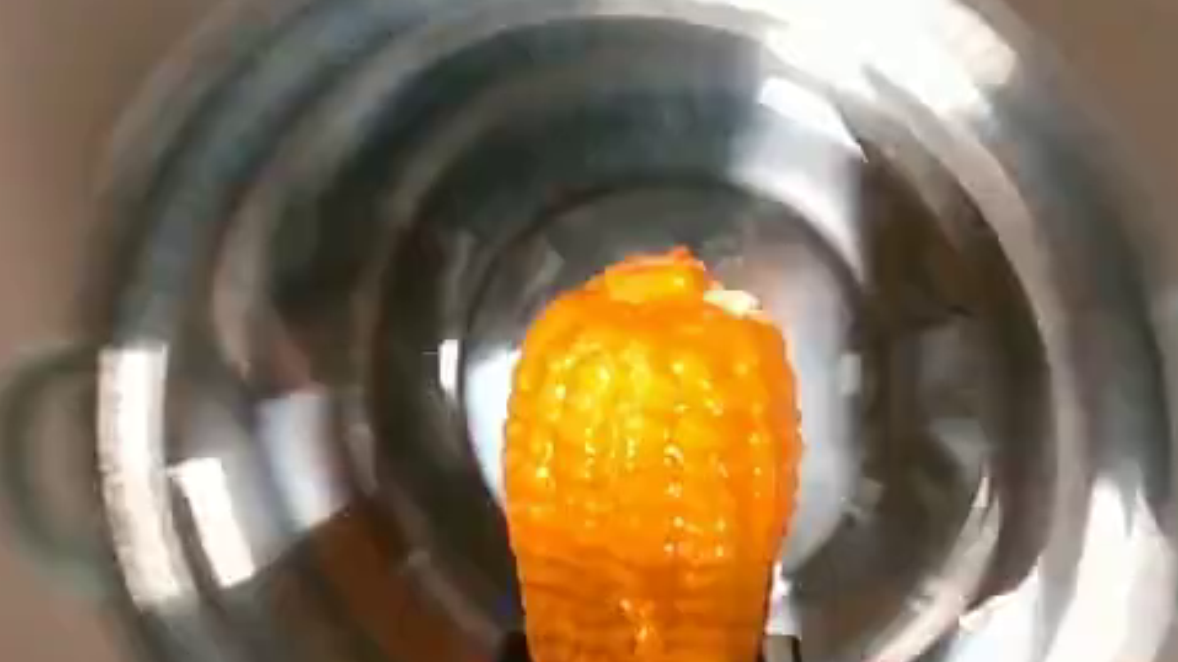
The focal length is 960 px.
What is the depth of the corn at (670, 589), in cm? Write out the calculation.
True size ≈ 3.6 cm
Opposite edges: (517, 589), (770, 589)
Size in pixels = 770 - 517 = 253 px
Depth = focal length · true size / size in pixels = 960 · 3.6 / 253 = 13.7 cm
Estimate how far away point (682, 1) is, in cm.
26.6
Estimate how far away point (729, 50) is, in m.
0.26
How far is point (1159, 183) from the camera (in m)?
0.29
